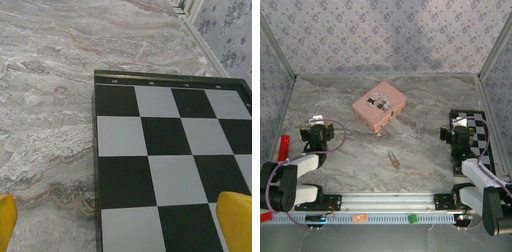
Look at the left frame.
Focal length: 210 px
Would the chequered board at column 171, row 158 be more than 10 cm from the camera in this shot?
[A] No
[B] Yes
B
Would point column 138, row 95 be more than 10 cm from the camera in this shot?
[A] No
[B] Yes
B
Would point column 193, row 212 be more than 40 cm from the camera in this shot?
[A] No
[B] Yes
A
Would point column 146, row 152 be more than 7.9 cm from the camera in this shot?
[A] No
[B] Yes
B
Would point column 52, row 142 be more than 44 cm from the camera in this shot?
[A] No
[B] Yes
A
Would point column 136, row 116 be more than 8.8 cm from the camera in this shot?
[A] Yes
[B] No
A
